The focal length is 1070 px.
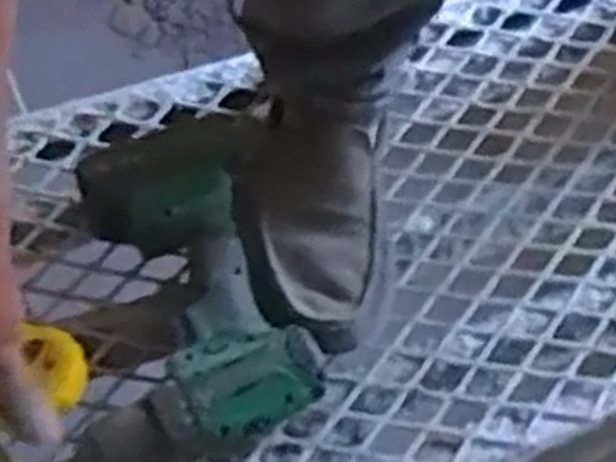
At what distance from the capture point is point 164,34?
221.5cm

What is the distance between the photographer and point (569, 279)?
775 mm

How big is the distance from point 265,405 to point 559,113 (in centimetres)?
35.7

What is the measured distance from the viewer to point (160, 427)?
0.679 meters

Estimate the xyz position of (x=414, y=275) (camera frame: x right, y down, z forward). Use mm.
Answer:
(77, 32, 785)

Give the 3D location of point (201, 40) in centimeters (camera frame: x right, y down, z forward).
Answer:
(-22.9, -40.6, 225.3)

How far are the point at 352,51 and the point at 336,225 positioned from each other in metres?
0.124

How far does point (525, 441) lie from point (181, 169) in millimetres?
290

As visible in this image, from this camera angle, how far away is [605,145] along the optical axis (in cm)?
83.6

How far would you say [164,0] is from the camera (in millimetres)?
2199

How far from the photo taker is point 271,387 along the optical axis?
2.199 ft

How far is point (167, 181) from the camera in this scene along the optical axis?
0.724 m

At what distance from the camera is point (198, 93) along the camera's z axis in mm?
854

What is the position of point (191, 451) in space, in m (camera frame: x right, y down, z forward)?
(-0.076, 0.142, 0.690)

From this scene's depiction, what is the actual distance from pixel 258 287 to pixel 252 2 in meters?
0.192

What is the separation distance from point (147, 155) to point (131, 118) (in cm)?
11.9

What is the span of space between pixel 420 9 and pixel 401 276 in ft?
0.670

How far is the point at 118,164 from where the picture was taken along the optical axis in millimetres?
722
